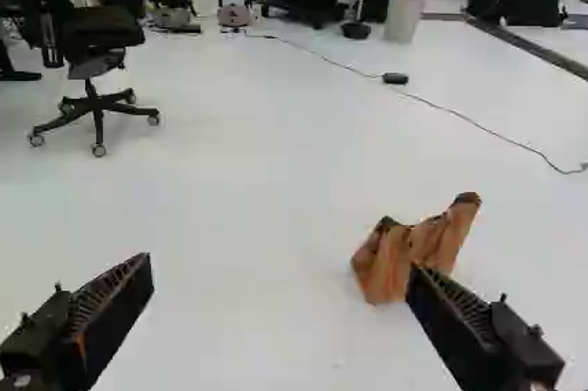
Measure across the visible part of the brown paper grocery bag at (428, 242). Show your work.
Actual span: about 41.6 cm
Edges: (355, 275), (471, 224)
Span in pixels = sqrt((471 - 355)^2 + (275 - 224)^2) = 127 px
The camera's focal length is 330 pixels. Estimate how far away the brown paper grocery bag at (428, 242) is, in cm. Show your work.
Distance = focal length * actual span / span in pixels = 330 * 41.6 / 127 = 108.1 cm
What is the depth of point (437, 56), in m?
3.13
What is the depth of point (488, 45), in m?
3.47
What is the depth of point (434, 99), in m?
2.39
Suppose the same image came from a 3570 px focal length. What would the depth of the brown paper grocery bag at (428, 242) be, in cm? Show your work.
Distance = focal length * actual span / span in pixels = 3570 * 41.6 / 127 = 1169.4 cm
